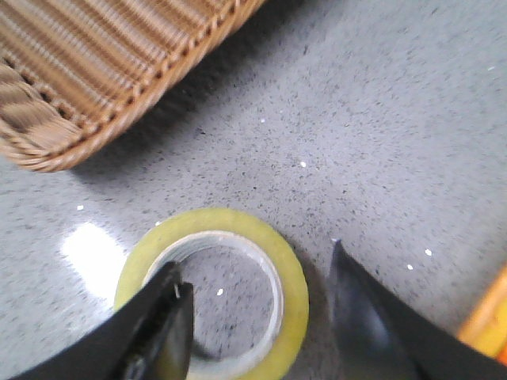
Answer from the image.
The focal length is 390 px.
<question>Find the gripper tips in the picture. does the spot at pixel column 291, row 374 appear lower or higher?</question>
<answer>Lower.</answer>
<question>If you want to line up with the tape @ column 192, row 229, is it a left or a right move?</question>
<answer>Left.</answer>
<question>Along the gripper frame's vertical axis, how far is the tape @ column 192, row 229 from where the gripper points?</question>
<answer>38mm down.</answer>
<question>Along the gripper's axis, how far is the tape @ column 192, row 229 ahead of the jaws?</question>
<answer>Roughly 108mm.</answer>
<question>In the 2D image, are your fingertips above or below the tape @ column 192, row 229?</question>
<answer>Below.</answer>
